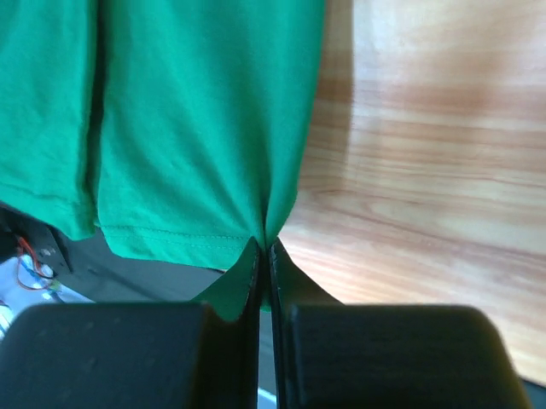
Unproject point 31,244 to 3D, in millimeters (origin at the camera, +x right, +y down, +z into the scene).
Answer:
(-269, 47, 370)

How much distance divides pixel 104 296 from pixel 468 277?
0.341 m

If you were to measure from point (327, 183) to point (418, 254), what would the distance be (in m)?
0.051

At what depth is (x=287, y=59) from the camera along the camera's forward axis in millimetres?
126

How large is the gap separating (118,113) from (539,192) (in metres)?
0.185

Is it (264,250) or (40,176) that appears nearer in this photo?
(264,250)

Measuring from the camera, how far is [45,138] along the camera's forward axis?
18.2 centimetres

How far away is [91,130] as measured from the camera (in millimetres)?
178

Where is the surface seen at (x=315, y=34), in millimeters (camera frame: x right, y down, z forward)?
(17, -62, 120)

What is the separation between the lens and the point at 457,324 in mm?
33

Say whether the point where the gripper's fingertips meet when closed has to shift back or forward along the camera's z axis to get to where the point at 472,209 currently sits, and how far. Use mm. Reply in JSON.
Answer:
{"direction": "back", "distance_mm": 23}

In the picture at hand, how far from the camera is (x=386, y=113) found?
125 millimetres

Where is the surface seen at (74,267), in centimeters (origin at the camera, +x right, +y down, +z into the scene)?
(-21.2, 7.1, 35.6)

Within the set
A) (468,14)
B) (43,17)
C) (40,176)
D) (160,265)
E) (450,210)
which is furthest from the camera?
(160,265)

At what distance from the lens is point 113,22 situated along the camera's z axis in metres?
0.155

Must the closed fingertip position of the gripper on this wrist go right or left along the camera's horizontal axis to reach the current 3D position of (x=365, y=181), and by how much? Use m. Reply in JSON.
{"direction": "right", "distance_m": 0.043}

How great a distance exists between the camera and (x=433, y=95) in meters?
0.114

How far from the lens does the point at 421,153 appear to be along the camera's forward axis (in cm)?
12.6

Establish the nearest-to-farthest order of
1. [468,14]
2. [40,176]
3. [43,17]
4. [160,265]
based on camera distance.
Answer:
[468,14] → [43,17] → [40,176] → [160,265]

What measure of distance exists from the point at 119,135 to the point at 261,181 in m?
0.082

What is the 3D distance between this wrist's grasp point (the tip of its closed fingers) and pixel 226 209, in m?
0.027

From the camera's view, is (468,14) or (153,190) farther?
(153,190)

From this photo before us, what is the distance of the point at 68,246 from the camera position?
13.25 inches

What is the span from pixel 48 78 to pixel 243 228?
0.429ft

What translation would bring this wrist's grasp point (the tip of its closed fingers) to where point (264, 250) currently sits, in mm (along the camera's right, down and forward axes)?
(-1, -1, -18)

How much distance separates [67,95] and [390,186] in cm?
16.7

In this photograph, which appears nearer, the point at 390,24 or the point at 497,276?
the point at 390,24
